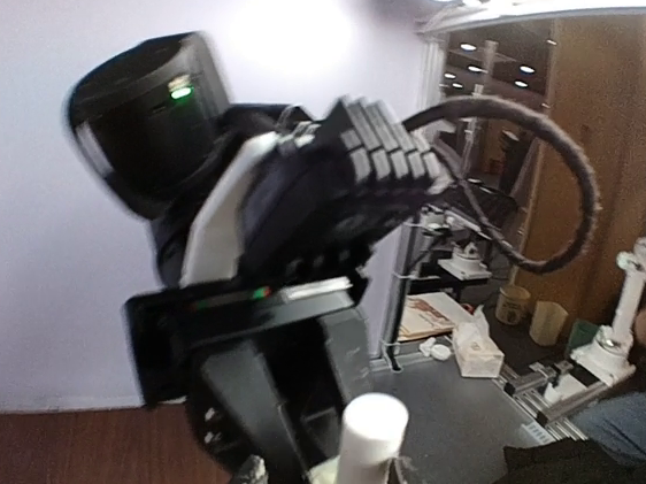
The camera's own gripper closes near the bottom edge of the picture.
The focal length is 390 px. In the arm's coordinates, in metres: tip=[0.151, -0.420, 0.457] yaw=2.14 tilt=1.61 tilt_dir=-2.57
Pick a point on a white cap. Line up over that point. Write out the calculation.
White cap: at (374, 419)
Going straight down, the gripper lands at: (328, 480)
Error right in the picture ≈ 0.009 m
Error up in the picture ≈ 0.004 m
Picture right, in the arm's axes = (cos(yaw), sin(yaw)) = (cos(2.14), sin(2.14)) = (-0.539, 0.842)
Picture up, in the arm's axes = (-sin(yaw), cos(yaw)) = (-0.842, -0.539)
Move = error right * picture right + error up * picture up = 0.009 * (-0.539, 0.842) + 0.004 * (-0.842, -0.539) = (-0.008, 0.005) m
Target = tip + move = (0.151, -0.420) + (-0.008, 0.005) = (0.143, -0.415) m
Length of the move = sqrt((-0.008)^2 + 0.005^2) = 0.009 m
Lined up already (within 0.02 m)? 0.009 < 0.02, so yes
